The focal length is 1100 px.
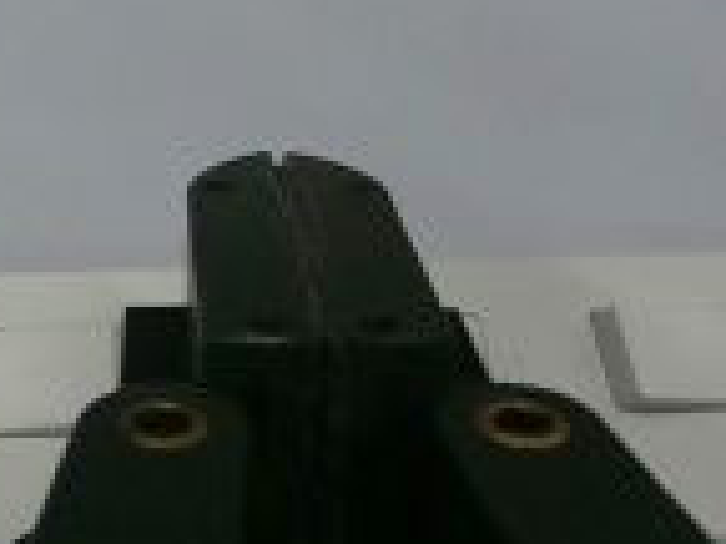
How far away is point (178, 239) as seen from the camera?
0.555ft

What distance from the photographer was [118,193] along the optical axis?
0.172 metres

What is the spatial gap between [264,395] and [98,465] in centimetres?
1.6

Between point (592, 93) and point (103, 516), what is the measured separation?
153 mm

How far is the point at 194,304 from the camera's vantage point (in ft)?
0.283

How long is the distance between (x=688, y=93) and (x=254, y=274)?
135 millimetres

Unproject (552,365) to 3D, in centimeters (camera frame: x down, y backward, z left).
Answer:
(1.1, -14.1, -2.2)

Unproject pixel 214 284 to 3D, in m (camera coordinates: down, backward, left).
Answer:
(0.001, -0.086, 0.012)

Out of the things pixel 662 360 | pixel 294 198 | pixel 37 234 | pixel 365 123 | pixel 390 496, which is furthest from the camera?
pixel 365 123

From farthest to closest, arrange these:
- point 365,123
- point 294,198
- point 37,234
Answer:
1. point 365,123
2. point 37,234
3. point 294,198

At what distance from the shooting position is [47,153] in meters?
0.173

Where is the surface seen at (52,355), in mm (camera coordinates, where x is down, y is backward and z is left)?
(10, -129, 37)

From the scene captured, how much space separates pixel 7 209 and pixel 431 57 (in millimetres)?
79

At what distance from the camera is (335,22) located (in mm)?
197

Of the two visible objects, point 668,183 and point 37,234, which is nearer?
point 37,234

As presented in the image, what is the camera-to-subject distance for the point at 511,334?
0.142 metres

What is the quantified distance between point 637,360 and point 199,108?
82 millimetres

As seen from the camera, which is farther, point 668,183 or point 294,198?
point 668,183

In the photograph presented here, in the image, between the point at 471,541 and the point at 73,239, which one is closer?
the point at 471,541

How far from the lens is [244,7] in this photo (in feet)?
0.642

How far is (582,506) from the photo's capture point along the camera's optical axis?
6.7 centimetres

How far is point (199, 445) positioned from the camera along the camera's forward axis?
0.229 ft
